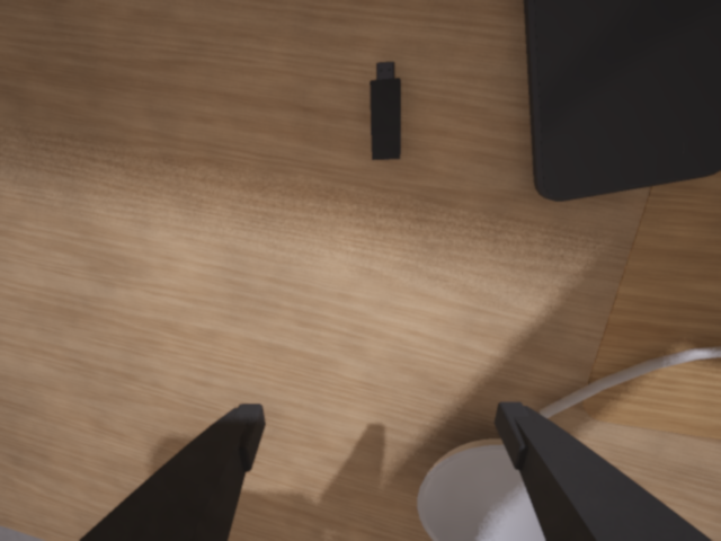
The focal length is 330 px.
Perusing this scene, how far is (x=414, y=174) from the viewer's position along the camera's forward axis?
6.33 inches

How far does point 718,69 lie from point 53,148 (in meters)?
0.32

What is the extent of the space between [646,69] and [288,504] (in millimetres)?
322

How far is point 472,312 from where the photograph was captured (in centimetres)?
17.7

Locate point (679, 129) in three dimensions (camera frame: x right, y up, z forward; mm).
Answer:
(127, 56, 131)

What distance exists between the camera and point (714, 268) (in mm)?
151

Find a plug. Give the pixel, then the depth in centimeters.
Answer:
(385,113), 15.0 centimeters

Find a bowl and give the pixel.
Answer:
(477,497)

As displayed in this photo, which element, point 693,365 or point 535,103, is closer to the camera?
point 535,103

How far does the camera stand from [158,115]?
172mm

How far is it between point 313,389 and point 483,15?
21.2 centimetres

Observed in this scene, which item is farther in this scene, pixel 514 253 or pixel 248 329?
pixel 248 329

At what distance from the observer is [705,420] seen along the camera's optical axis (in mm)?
174

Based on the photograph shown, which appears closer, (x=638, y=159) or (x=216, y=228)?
(x=638, y=159)

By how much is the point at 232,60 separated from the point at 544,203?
0.16 m

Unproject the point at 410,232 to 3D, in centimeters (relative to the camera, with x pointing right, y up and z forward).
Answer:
(2.6, 1.9, 17.0)

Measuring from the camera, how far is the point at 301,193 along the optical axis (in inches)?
6.79

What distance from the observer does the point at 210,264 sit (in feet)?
0.64

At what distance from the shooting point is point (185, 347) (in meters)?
0.22
